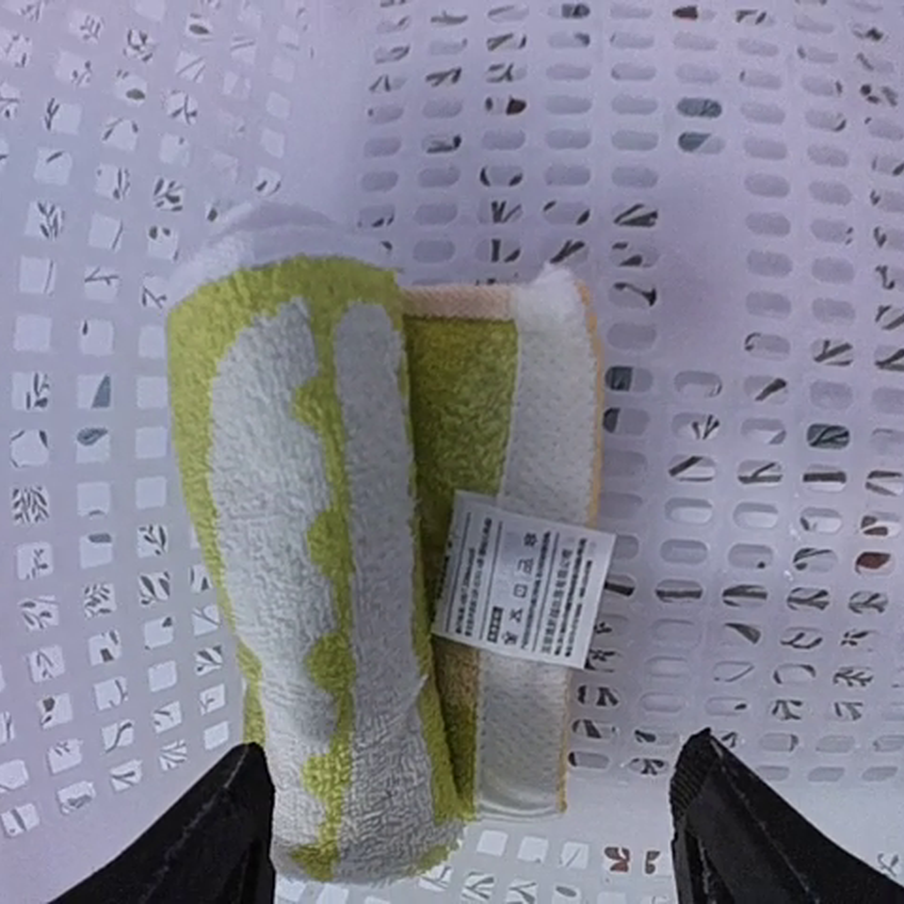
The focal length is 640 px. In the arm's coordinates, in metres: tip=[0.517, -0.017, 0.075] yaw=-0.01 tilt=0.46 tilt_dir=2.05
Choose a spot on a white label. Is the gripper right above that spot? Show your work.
White label: pixel (526, 575)
Going straight down, the gripper lands at: (507, 696)
Offset right in the image ≈ 0.005 m
Offset up in the image ≈ 0.026 m
Image right, in the arm's axes = (cos(yaw), sin(yaw)) = (cos(-0.01), sin(-0.01)) = (1.000, -0.010)
Image up, in the arm's axes = (-sin(yaw), cos(yaw)) = (0.010, 1.000)
Move = offset right × image right + offset up × image up = 0.005 × (1.000, -0.010) + 0.026 × (0.010, 1.000) = (0.005, 0.026) m
New position = tip + move = (0.517, -0.017) + (0.005, 0.026) = (0.522, 0.009) m
Length of the move = √(0.005² + 0.026²) = 0.026 m
Lined up (within 0.02 m)? 0.026 ≥ 0.02, so no
